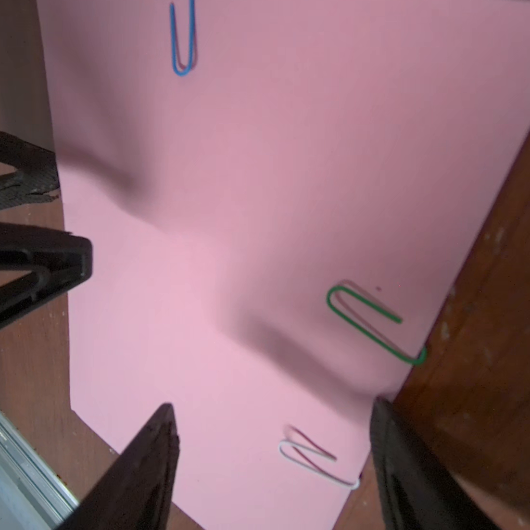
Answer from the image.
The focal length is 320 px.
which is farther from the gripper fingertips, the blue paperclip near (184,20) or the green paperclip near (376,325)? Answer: The blue paperclip
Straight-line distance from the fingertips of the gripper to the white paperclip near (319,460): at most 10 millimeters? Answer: No
